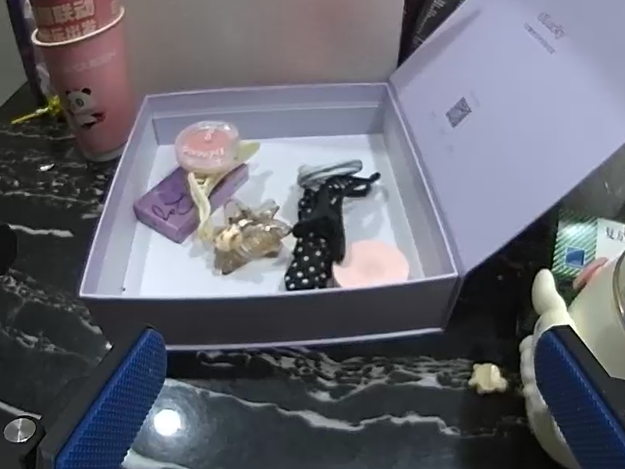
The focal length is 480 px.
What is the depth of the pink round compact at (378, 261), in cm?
31.8
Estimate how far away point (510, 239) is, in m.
0.249
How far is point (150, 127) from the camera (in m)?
0.407
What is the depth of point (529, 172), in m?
0.258
